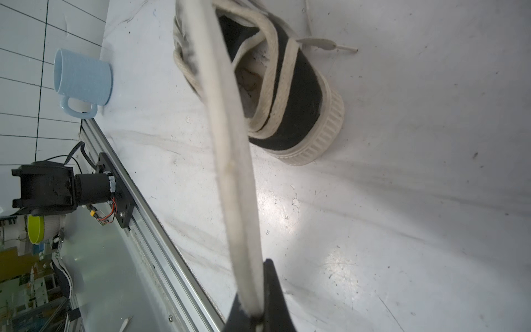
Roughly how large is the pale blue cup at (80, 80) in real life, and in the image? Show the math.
Real size ≈ 13.2 cm
Edges: (70, 115), (88, 57)
Apparent size = √((88 − 70)² + (115 − 57)²) = 61 px
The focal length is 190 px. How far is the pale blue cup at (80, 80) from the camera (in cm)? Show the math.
Depth = focal length × real size ÷ apparent size = 190 × 13.2 ÷ 61 = 41.1 cm
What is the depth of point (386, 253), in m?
0.145
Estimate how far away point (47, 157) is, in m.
0.556
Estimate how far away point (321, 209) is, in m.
0.172
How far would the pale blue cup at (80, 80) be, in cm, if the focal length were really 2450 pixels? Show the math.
Depth = focal length × real size ÷ apparent size = 2450 × 13.2 ÷ 61 = 530.2 cm
